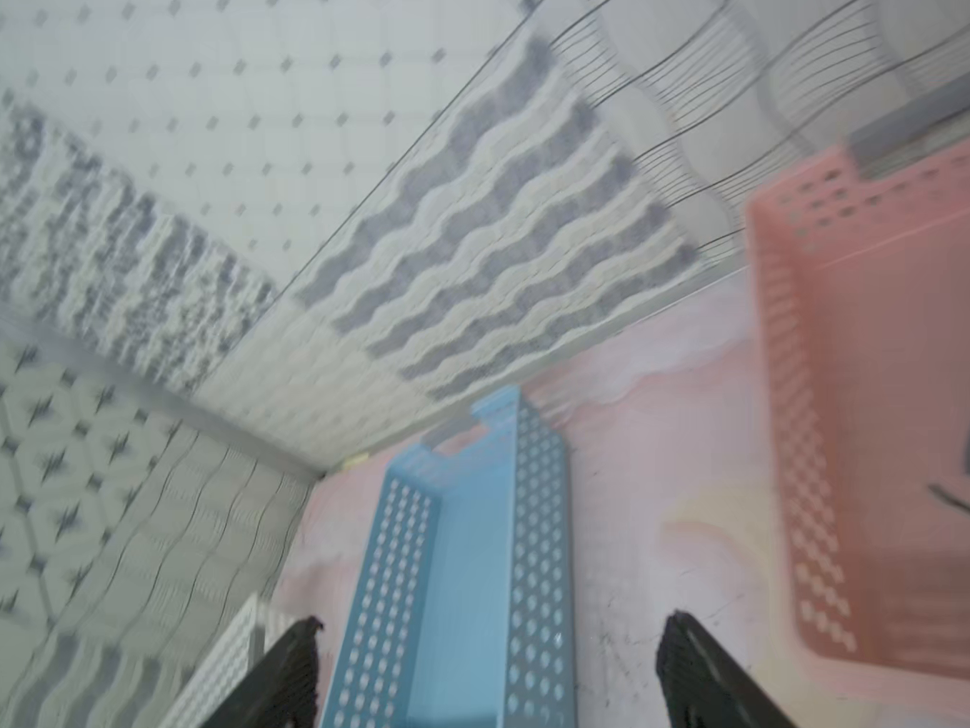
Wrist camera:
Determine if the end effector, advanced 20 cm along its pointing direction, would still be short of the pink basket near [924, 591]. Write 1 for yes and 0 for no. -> 0
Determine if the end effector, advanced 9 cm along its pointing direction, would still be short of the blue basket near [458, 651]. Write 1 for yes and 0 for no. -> 1
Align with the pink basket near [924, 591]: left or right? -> Right.
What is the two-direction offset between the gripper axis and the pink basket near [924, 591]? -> 21.3 cm right; 10.8 cm down.
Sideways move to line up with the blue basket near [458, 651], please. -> 2.9 cm left.
